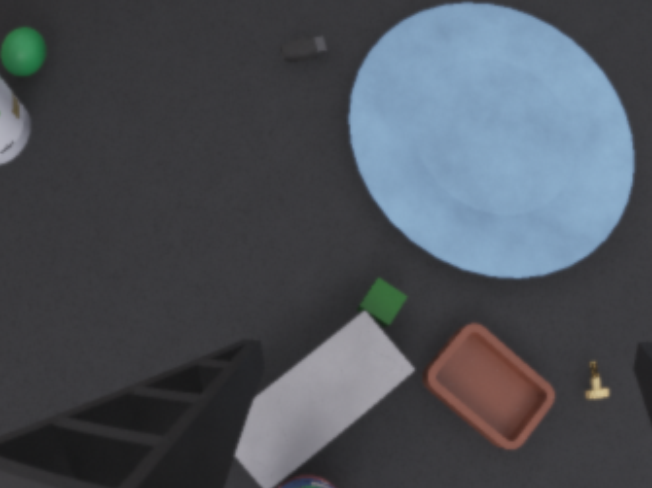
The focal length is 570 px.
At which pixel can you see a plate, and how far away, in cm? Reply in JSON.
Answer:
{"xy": [491, 140], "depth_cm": 47.5}

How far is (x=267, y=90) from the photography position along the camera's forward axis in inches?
18.81

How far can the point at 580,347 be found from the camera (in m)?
0.439

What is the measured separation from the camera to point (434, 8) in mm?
491

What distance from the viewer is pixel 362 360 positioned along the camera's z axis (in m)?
0.386

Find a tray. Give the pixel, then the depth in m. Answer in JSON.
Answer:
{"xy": [489, 385], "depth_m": 0.426}

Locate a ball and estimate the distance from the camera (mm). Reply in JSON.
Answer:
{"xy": [24, 51], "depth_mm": 432}

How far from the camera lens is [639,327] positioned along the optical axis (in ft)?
1.462

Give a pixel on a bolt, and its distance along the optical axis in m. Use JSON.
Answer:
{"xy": [596, 383], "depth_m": 0.419}

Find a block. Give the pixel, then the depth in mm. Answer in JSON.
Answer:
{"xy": [320, 399], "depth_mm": 378}

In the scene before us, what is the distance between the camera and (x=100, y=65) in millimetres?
474

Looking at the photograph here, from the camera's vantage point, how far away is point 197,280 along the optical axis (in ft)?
1.431

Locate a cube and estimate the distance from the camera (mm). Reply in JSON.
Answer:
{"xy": [382, 302], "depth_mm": 415}
